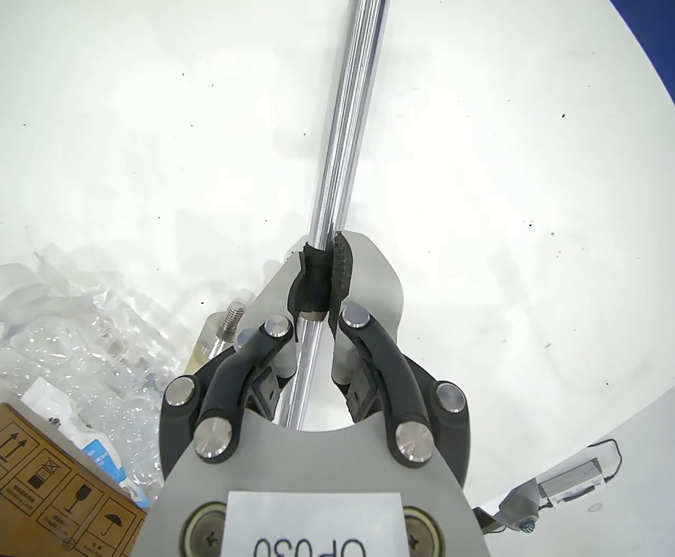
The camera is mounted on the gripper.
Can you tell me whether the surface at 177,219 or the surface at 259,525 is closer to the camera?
surface at 259,525

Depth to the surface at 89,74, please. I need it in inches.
4.6

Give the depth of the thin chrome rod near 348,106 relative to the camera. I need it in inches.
4.1

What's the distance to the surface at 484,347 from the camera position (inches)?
5.5

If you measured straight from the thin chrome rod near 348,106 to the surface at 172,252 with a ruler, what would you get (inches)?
4.7

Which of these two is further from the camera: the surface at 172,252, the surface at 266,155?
surface at 172,252

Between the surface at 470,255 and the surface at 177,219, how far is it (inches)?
6.1

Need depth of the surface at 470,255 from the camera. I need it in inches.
4.9

